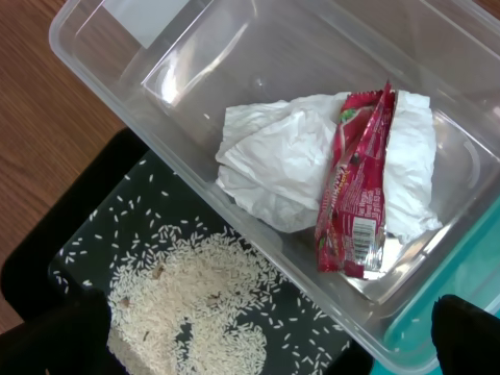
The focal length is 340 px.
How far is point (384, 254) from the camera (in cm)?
27.1
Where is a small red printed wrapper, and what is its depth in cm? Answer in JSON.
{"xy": [351, 214], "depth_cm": 24.0}
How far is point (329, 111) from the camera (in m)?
0.261
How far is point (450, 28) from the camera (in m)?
0.209
